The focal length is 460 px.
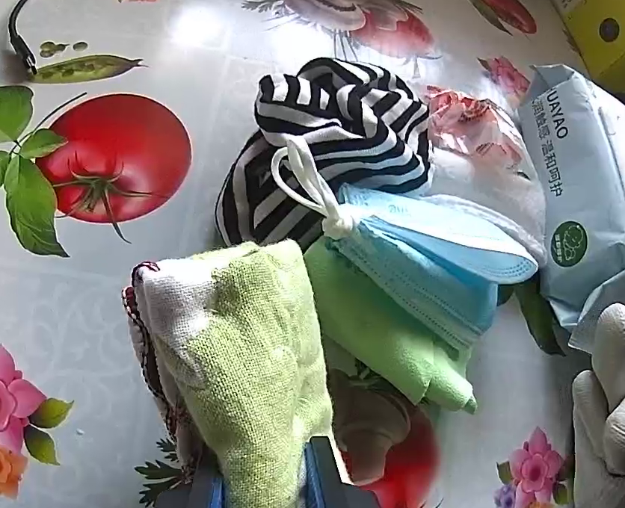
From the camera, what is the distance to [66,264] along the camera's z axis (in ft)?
0.531

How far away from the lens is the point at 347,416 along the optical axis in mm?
174

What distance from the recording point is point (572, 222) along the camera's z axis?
20.9 centimetres

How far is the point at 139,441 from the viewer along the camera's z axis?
0.148 metres

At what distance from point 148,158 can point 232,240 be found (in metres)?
0.056

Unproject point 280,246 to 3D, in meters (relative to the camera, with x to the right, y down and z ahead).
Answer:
(-0.008, -0.002, 0.114)

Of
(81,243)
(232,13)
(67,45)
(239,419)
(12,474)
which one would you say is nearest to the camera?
(239,419)

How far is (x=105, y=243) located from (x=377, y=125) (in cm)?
11.3

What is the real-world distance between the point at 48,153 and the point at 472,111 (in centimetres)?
19.6

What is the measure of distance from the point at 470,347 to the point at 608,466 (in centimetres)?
10.0

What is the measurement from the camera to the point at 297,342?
0.110 meters

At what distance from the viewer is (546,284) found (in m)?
0.219

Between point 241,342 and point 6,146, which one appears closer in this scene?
point 241,342

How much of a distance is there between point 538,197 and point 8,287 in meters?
0.250

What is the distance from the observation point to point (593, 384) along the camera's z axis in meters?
0.112

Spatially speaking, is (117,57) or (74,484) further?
(117,57)

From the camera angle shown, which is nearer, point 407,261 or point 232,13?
point 407,261

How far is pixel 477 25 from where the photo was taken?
30.8cm

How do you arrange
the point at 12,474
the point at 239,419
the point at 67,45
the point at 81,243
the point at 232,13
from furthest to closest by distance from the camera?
the point at 232,13
the point at 67,45
the point at 81,243
the point at 12,474
the point at 239,419

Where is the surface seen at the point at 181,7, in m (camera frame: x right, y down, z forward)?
(-0.068, -0.142, 0.225)

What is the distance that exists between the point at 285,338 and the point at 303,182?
56mm

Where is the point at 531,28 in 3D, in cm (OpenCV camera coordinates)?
(19.7, -20.8, 34.3)

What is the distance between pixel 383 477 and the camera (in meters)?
0.169
